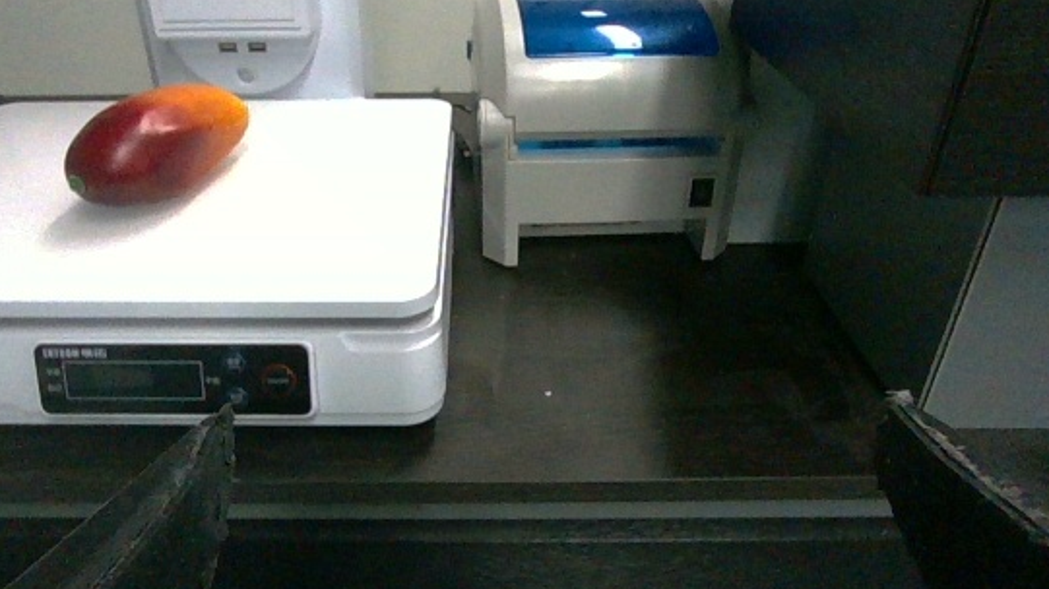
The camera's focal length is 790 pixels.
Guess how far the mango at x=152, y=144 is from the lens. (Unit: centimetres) 41.7 cm, roughly.
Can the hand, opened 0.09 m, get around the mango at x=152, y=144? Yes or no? yes
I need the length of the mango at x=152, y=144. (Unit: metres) Maybe 0.109 m.
